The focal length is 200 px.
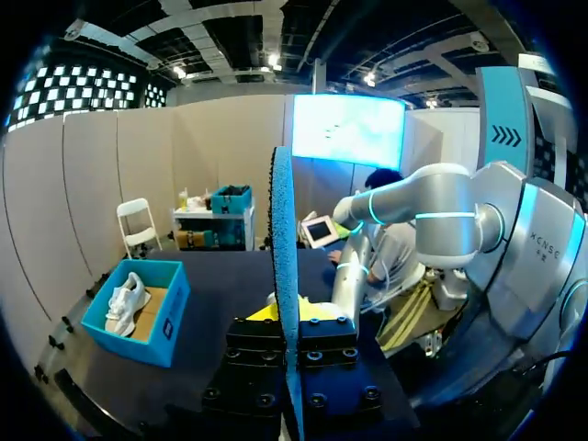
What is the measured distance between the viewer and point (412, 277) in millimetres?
896

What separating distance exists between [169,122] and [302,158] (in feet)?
6.040

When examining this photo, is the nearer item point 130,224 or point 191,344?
point 191,344

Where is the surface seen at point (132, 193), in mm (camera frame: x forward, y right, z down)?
(1767, -1962, -387)

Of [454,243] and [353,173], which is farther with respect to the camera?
[353,173]

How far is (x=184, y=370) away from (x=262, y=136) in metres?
2.184

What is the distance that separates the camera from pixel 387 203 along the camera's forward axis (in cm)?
40.3

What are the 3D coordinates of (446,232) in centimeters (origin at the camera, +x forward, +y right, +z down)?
(24.2, 24.7, 1.3)

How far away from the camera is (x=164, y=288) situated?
0.650 meters

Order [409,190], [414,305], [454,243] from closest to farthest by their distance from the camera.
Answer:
[454,243], [409,190], [414,305]

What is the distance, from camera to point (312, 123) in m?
1.671

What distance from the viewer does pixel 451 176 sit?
0.229 metres

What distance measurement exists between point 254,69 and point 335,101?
4.115 meters

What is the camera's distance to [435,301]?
157.4cm

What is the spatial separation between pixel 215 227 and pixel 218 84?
200.89 inches

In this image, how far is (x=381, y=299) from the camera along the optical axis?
1013 millimetres

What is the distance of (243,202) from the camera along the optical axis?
160.0cm

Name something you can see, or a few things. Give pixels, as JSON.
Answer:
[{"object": "insole", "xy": [282, 238]}]
